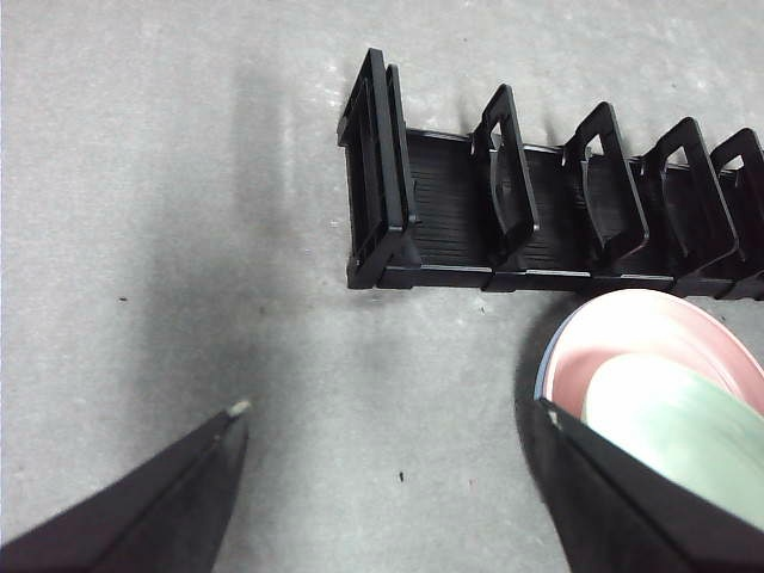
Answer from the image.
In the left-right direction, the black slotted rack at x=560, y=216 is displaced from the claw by 125 mm to the right.
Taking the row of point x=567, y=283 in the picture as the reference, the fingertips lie below it.
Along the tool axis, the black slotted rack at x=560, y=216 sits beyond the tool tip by 291 mm.
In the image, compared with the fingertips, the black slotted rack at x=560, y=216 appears higher.
